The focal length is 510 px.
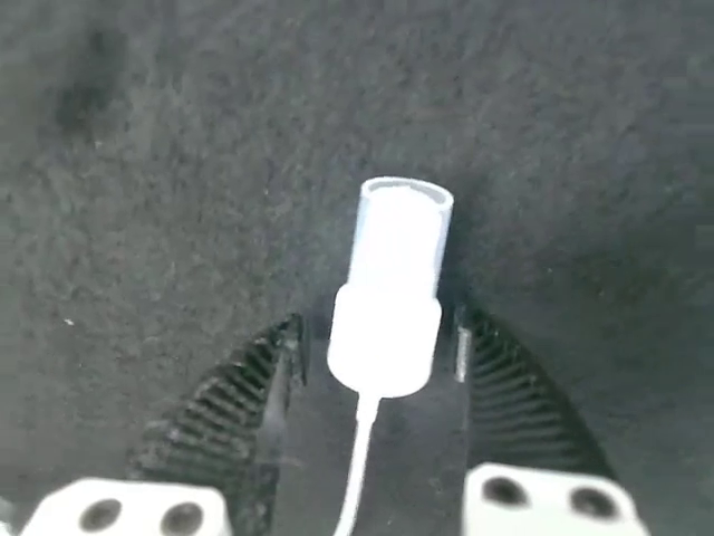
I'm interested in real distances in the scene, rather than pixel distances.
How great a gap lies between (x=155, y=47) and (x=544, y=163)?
0.253 feet

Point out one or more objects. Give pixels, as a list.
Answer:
- dip tube [358,446]

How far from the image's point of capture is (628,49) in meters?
0.087

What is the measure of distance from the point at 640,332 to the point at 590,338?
0.011 metres

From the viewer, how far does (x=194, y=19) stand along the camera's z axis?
92mm

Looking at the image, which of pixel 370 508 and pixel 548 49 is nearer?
pixel 548 49

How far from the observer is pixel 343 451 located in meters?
0.143

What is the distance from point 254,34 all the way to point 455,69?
1.45 inches

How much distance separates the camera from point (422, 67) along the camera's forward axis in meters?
0.092

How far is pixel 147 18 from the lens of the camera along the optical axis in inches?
3.65

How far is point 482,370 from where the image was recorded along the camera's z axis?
3.97 inches

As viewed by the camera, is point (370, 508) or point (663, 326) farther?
point (370, 508)

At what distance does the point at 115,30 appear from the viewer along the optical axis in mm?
94

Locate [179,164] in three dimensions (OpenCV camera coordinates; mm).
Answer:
(-36, -20, 106)

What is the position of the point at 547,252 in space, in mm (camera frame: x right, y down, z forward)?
(42, -2, 107)

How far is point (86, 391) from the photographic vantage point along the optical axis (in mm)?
142

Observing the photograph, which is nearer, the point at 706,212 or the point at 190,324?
the point at 706,212

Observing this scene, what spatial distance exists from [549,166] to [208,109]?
6.8 cm
